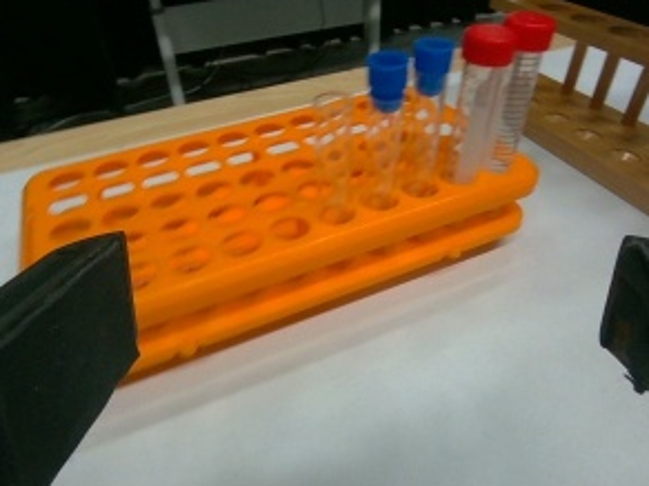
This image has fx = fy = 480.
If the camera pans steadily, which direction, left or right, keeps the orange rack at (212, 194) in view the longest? left
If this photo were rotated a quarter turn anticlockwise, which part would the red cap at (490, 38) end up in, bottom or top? top
